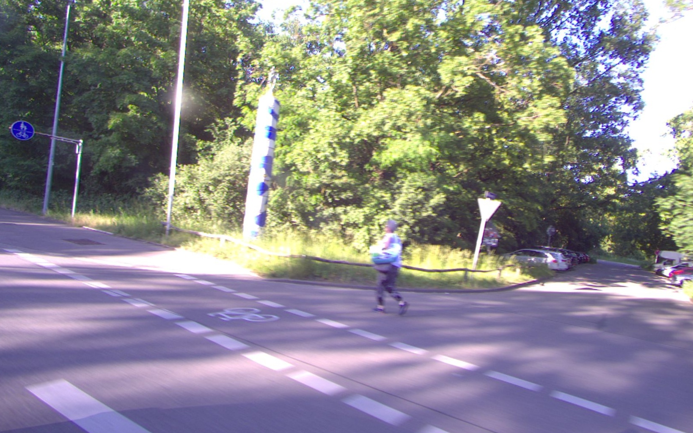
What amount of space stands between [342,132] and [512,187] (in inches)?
563

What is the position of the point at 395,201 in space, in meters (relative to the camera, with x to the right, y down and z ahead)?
(1.76, -0.50, 14.78)

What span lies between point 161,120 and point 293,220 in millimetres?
8137

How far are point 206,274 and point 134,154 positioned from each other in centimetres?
1101

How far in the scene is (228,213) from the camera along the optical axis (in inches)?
642

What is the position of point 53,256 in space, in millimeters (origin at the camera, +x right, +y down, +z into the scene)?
(-6571, 869, 9762)

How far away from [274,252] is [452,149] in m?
7.95

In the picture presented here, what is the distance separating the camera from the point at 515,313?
926 centimetres

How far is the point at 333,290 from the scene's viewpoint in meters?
9.56

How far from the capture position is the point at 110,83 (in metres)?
17.7

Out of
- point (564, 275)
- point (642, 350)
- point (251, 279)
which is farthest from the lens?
point (564, 275)

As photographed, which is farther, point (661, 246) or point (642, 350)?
point (661, 246)

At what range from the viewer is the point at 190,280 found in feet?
27.8

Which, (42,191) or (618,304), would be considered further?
(42,191)

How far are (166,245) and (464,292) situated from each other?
28.5ft

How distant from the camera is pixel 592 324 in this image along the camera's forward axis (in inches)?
355

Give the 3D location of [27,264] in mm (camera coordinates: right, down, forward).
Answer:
(-6033, 872, 8246)

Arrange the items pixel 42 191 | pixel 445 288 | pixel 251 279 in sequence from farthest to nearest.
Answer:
pixel 42 191
pixel 445 288
pixel 251 279

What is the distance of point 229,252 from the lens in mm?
11419

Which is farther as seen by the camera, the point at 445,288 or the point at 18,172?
the point at 18,172

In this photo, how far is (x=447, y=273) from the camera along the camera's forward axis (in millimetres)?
12967

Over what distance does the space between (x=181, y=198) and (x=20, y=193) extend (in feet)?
40.4

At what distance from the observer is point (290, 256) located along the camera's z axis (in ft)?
34.9
